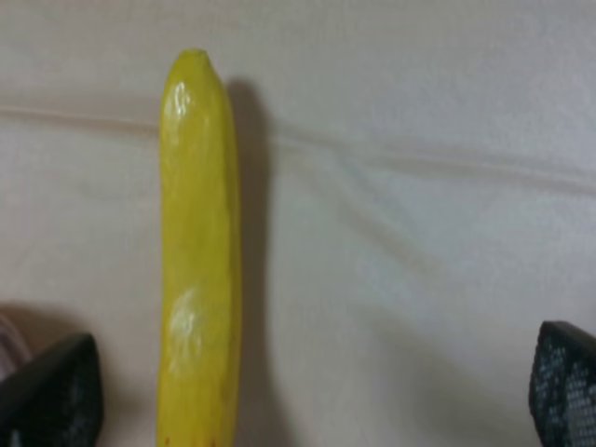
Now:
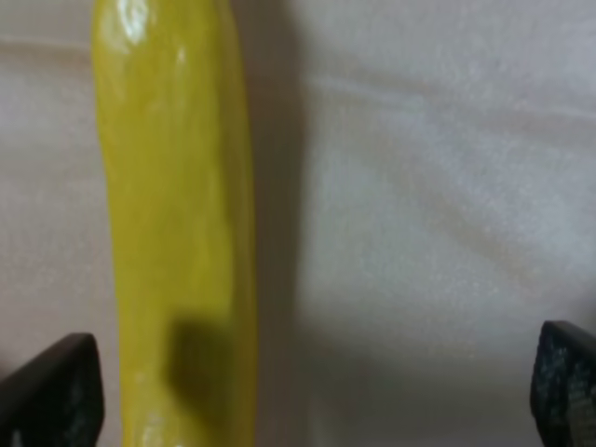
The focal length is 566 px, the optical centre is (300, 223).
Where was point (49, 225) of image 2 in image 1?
[114, 227]
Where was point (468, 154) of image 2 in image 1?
[364, 182]
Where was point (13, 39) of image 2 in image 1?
[99, 118]
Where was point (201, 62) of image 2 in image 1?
[216, 124]
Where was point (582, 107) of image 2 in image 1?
[426, 155]
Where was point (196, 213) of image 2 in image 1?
[212, 200]
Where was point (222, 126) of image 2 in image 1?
[226, 156]
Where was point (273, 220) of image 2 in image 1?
[251, 222]
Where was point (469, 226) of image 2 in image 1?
[368, 225]
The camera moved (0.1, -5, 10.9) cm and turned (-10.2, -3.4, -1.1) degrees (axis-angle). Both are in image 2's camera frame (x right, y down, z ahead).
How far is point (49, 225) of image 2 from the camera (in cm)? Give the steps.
Same point in image 1: (114, 227)
Lens distortion: small
With the camera's turn undone = (114, 227) rotated by (10.2, 3.4, 1.1) degrees = (149, 123)
Shift in y = 123 - 225 = -102 px
Pixels from centre = 123 - 223 = -100 px
Depth = (focal length · move down - pixels from centre · move ahead) / shift = (566 · (-5) - (-100) · 10.9) / (-102) = (-2830 - (-1090)) / (-102) = -1740 / (-102) = 17.1 cm
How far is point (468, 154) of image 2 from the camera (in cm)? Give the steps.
Same point in image 1: (364, 182)
Lens distortion: small
With the camera's turn undone = (364, 182) rotated by (10.2, 3.4, 1.1) degrees = (403, 79)
Shift in y = 79 - 154 = -75 px
Pixels from centre = 79 - 223 = -144 px
Depth = (focal length · move down - pixels from centre · move ahead) / shift = (566 · (-5) - (-144) · 10.9) / (-75) = (-2830 - (-1569.6)) / (-75) = -1260.4 / (-75) = 16.8 cm
